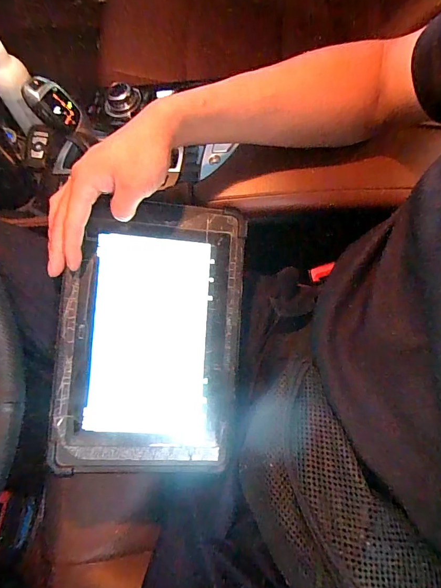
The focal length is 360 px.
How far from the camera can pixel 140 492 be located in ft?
1.570

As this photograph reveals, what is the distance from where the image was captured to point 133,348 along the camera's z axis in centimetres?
43.4

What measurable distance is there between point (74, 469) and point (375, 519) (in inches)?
11.62

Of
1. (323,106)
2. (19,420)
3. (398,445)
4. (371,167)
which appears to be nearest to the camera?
(398,445)

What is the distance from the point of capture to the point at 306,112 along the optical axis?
0.414 m

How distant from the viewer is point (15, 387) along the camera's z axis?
0.332m

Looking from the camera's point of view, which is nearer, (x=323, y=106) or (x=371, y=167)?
(x=323, y=106)

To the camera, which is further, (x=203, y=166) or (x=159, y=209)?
(x=203, y=166)

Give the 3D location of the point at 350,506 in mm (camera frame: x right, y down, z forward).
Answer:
(100, 164, 272)

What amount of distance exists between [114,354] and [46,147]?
0.360 m

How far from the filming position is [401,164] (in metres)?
0.463

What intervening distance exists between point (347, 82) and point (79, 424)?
1.539 ft

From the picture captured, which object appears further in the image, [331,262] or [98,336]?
[331,262]

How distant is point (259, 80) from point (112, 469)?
0.448m

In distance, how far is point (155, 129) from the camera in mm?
360

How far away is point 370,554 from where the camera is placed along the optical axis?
0.820ft

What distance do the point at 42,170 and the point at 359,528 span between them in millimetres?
608

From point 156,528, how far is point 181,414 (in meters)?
0.199

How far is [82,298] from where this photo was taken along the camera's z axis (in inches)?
15.69

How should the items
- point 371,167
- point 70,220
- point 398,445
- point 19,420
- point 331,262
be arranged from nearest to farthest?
1. point 398,445
2. point 19,420
3. point 70,220
4. point 371,167
5. point 331,262

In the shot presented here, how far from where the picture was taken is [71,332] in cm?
39.2

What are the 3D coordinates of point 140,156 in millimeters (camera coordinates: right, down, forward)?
(-78, -132, 356)

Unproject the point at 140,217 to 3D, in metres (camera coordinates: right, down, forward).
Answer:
(-0.092, -0.087, 0.418)
